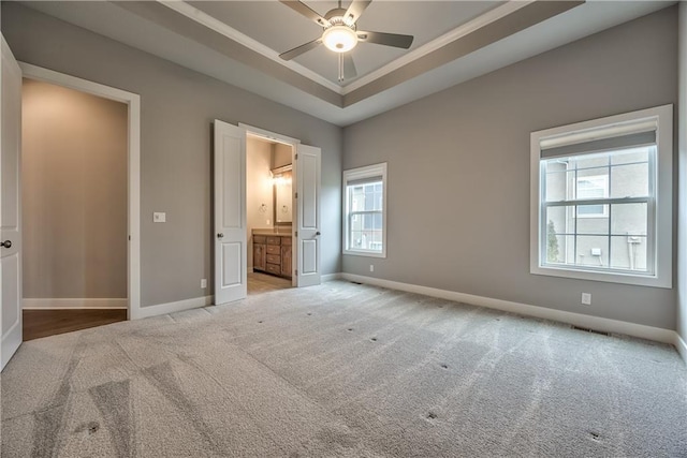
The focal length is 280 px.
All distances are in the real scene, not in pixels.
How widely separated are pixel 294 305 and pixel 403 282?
6.16ft

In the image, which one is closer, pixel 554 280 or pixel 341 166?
pixel 554 280

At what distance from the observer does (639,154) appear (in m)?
2.85

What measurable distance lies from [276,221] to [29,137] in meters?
4.30

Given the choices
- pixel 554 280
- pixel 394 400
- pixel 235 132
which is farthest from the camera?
pixel 235 132

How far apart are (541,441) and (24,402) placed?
2.90m

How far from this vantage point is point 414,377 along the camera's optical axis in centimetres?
203

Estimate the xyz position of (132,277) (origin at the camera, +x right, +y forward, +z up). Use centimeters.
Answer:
(-238, 320, -54)

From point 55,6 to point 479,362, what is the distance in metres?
4.88

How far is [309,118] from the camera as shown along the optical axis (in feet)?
16.9

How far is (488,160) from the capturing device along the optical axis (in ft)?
12.3

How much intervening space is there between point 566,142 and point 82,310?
619cm

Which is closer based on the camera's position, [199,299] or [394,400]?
[394,400]

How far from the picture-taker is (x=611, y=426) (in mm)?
1533

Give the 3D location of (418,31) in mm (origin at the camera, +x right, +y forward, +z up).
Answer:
(879, 3338, 2328)

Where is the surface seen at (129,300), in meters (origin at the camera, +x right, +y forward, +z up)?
(-2.41, 3.19, -0.81)

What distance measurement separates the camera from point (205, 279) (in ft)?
12.5

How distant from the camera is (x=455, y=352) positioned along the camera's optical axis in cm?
243

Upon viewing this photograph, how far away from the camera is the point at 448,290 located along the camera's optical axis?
415 cm

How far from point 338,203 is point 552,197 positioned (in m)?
3.46

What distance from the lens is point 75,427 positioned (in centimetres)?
149

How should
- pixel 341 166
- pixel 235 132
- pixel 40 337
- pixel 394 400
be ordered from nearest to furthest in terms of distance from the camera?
pixel 394 400 → pixel 40 337 → pixel 235 132 → pixel 341 166
